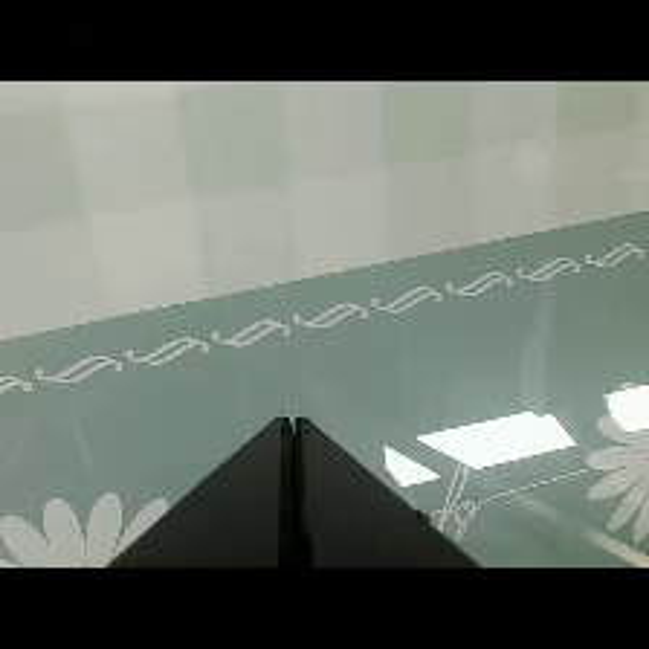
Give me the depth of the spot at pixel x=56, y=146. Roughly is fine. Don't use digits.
twenty-five centimetres
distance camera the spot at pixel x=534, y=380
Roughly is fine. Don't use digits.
thirty-four centimetres
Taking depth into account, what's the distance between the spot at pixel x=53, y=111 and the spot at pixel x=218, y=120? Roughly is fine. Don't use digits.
six centimetres
